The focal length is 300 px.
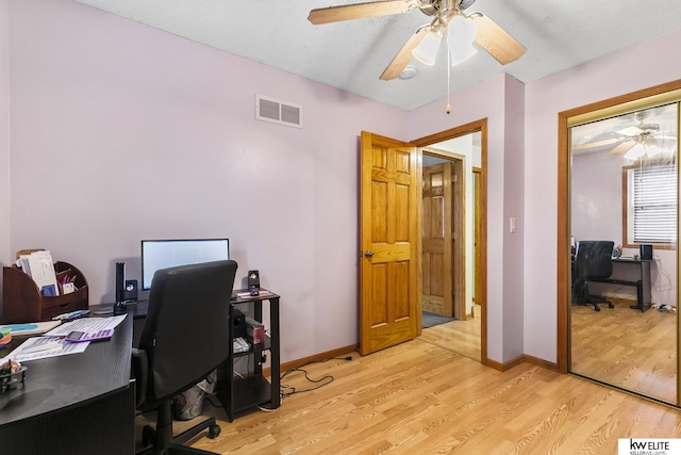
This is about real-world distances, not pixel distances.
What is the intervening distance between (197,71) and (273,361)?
2.15m

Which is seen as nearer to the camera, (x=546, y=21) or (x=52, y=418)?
(x=52, y=418)

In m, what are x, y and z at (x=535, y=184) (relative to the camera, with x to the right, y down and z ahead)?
(1.78, -0.39, 2.78)

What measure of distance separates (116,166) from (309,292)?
67.6 inches

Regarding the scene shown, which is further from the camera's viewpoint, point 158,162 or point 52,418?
point 158,162

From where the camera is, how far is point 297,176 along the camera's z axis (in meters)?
2.70

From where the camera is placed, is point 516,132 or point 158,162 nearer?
point 158,162

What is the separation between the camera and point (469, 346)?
3166 millimetres

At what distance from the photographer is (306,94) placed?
2.75 m

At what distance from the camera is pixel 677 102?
209 centimetres

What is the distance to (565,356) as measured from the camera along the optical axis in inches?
101

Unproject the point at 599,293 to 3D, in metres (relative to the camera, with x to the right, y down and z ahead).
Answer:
(2.24, 0.57, 2.64)

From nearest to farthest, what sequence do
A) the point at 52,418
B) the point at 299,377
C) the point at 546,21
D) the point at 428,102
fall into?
the point at 52,418 → the point at 546,21 → the point at 299,377 → the point at 428,102

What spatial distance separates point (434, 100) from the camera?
3223mm

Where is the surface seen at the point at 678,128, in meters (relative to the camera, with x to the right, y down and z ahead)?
(2.31, -0.68, 2.08)

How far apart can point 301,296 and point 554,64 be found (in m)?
2.89

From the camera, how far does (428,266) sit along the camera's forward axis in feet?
14.9

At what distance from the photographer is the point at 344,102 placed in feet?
9.81

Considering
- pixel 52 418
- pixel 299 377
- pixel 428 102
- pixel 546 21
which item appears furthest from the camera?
pixel 428 102

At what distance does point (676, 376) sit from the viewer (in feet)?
6.96

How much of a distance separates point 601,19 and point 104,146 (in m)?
3.28

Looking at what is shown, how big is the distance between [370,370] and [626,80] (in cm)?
300

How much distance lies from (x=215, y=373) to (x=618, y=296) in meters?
3.33
